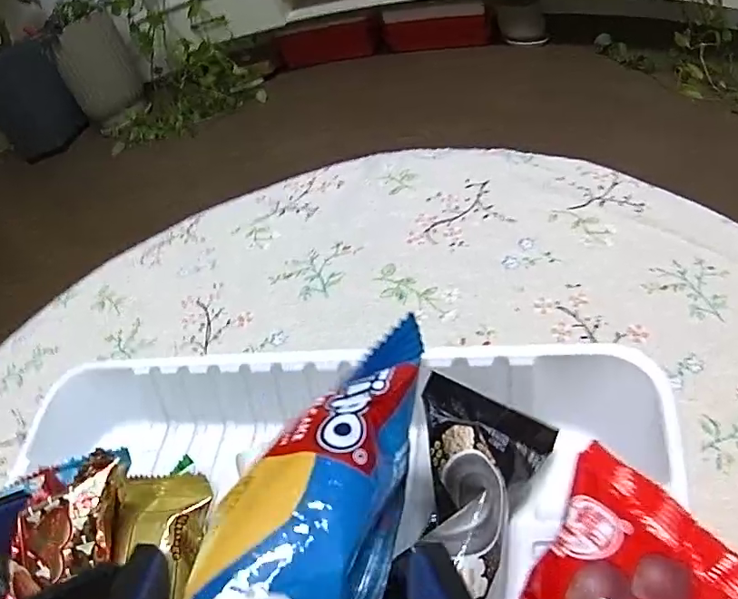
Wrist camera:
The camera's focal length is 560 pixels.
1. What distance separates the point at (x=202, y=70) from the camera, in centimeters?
173.9 cm
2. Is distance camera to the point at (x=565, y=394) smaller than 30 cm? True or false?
true
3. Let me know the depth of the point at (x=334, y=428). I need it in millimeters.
126 mm
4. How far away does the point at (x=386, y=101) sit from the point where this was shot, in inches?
60.9 in
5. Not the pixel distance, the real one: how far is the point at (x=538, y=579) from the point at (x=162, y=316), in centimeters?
25.4 cm
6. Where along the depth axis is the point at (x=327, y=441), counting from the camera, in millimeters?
122 mm
